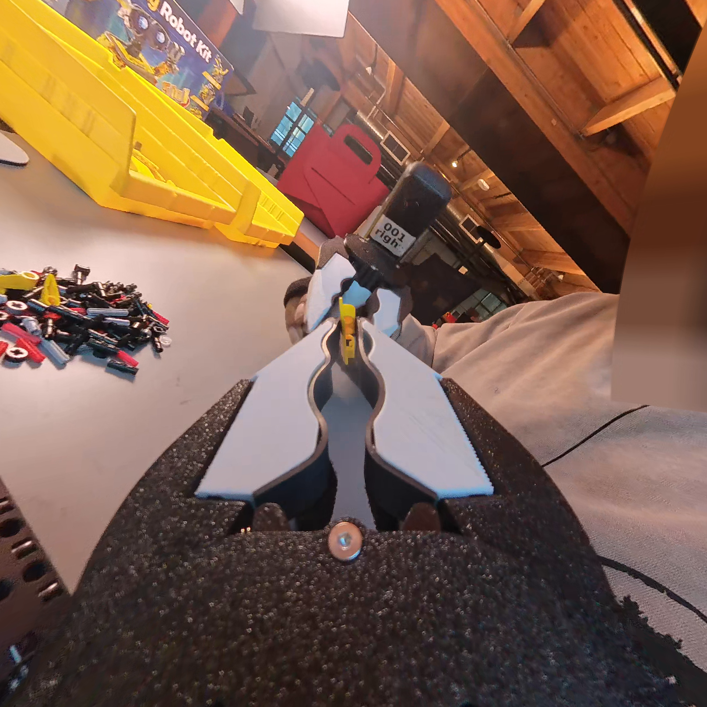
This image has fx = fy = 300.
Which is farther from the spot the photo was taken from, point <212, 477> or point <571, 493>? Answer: point <571, 493>
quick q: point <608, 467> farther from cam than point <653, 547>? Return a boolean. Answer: True
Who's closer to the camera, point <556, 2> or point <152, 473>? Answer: point <152, 473>
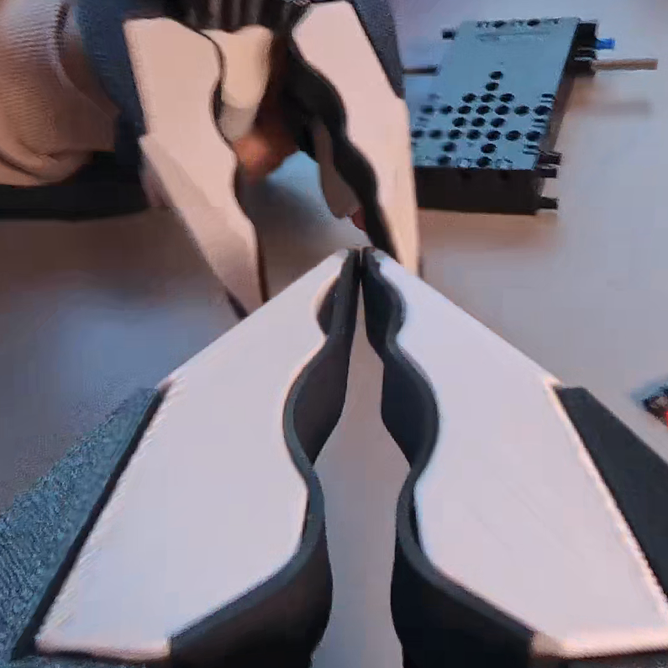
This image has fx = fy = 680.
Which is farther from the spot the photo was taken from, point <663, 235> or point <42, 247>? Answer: point <42, 247>
